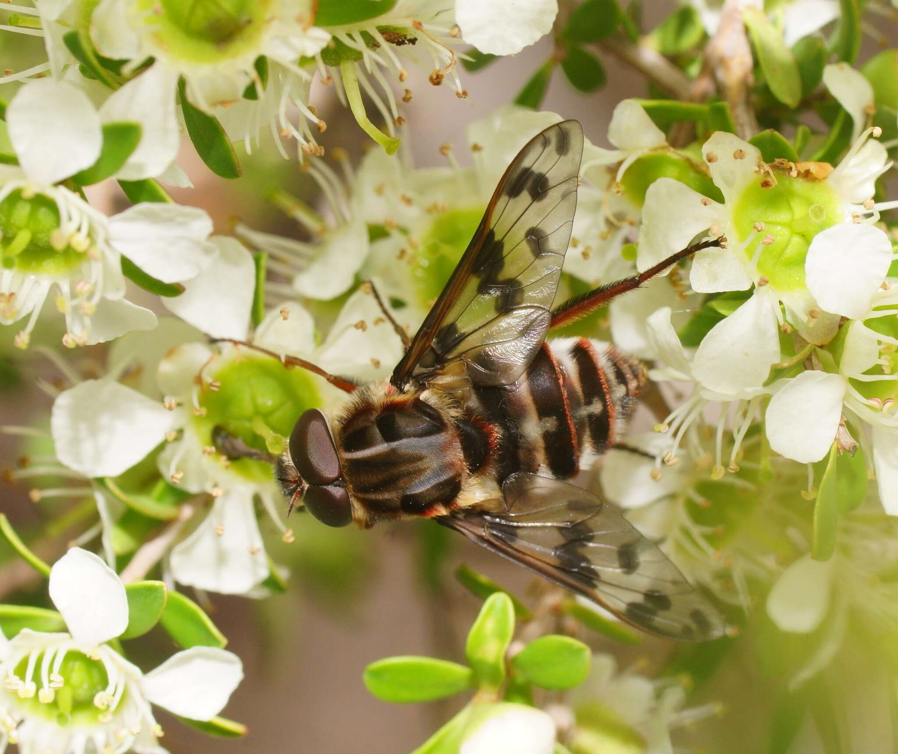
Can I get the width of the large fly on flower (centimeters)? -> 1.4 cm.
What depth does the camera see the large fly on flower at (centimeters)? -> 5.0 cm.
